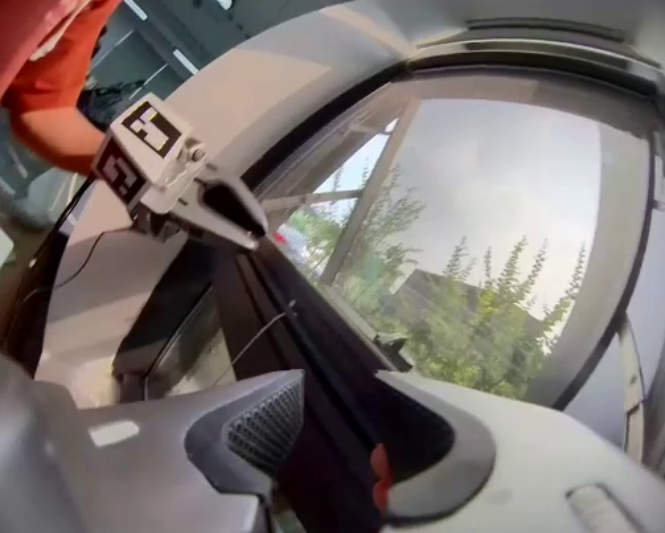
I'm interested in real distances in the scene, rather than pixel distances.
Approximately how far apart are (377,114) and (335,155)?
0.186 meters

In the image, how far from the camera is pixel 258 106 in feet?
1.191

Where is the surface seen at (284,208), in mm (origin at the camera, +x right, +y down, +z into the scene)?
(-125, -153, 509)

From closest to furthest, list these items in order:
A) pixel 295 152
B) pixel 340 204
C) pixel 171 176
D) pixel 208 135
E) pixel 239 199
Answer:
pixel 171 176
pixel 239 199
pixel 208 135
pixel 295 152
pixel 340 204

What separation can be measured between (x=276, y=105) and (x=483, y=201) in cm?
50.6

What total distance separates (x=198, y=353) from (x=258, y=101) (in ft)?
2.268

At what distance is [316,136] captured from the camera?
43.5 centimetres

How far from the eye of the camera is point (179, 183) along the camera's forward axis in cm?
16.7

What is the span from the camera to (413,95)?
51.1 centimetres

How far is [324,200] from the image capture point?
55.2 cm

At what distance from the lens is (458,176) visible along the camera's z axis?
42.0cm

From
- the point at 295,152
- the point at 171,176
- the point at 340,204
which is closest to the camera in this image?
the point at 171,176

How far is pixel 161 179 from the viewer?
0.150 meters

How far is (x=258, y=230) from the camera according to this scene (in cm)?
24.0

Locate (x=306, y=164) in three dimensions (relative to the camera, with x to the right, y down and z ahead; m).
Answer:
(-0.066, -0.253, 0.467)

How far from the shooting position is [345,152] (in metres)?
0.528

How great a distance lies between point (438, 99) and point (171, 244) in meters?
0.842

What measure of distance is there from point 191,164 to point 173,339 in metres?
0.550

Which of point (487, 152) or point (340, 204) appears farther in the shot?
point (340, 204)

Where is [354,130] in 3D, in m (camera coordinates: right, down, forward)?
(0.059, -0.376, 0.493)

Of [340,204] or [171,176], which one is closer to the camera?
[171,176]

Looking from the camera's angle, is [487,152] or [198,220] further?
[487,152]

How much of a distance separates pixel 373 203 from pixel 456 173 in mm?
247
